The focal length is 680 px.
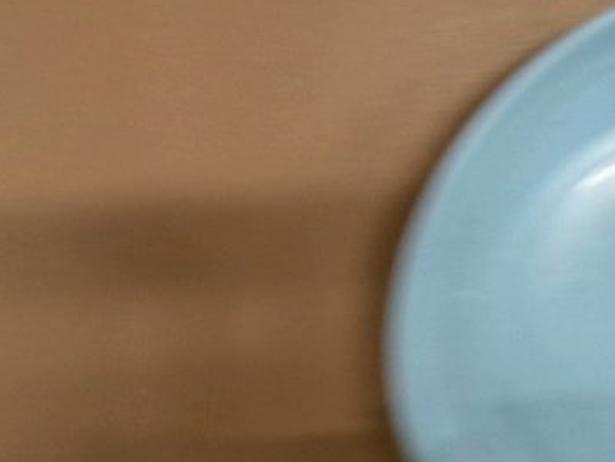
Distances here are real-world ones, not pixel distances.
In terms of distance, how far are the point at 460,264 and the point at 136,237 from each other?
0.328 ft

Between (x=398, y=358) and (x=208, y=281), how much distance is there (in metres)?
0.07

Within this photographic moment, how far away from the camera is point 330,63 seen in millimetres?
204

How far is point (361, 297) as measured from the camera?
211mm

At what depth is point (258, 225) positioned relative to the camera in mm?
211

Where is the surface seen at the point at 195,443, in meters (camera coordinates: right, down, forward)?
(-0.037, 0.071, 0.220)

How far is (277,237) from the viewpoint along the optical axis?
0.693 feet

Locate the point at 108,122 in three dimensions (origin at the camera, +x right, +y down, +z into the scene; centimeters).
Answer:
(-6.0, -3.2, 21.0)

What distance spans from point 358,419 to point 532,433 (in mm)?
56

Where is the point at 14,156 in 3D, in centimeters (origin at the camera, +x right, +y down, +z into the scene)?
(-9.0, -2.3, 21.3)

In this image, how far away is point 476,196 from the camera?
19.4 centimetres

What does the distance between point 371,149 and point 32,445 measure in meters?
0.15

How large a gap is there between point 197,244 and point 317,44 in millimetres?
71

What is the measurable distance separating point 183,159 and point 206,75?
2.6 centimetres

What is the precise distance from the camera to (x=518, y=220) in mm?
200

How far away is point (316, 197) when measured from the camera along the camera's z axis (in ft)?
0.69

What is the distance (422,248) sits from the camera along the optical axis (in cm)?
18.6

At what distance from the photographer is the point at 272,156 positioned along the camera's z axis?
20.8cm
